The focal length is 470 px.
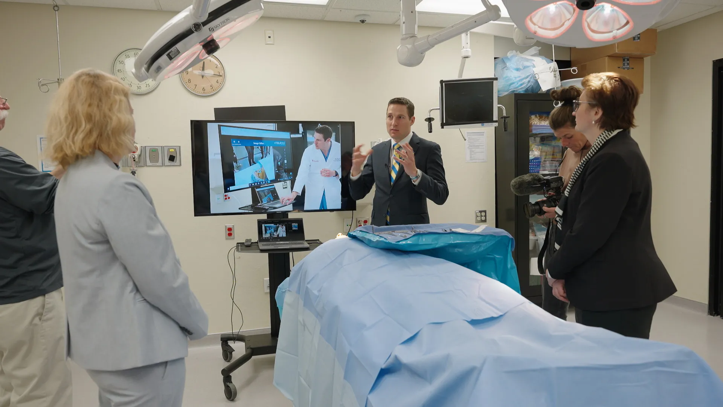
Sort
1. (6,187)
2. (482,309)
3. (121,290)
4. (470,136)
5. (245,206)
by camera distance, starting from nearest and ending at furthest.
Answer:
(482,309), (121,290), (6,187), (245,206), (470,136)

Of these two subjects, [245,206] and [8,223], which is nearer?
[8,223]

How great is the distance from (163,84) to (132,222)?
2367mm

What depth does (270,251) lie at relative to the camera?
269 cm

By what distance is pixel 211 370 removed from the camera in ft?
10.0

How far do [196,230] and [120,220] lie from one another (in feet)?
7.40

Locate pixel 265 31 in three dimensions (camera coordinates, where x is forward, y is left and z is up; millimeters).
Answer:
(3416, 696, 1241)

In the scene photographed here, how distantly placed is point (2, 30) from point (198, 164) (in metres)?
1.64

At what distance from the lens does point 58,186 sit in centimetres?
130

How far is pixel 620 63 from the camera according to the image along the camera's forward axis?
383 centimetres

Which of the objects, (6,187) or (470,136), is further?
(470,136)

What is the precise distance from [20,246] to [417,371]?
175 cm

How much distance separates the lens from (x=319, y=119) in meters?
3.59

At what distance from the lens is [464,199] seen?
12.7 ft

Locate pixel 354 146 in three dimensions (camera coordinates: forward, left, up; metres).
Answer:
(3.10, 0.05, 0.37)

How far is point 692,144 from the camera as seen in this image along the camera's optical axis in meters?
3.92

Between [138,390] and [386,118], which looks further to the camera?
[386,118]

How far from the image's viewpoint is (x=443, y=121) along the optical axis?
10.4ft

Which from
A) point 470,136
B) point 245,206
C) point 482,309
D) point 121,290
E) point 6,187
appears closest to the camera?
point 482,309

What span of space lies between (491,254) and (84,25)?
10.1 feet

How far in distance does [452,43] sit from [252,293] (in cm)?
249

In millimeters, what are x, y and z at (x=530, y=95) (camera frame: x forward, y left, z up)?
(3631, -1296, 827)

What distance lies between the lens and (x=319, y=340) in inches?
53.9
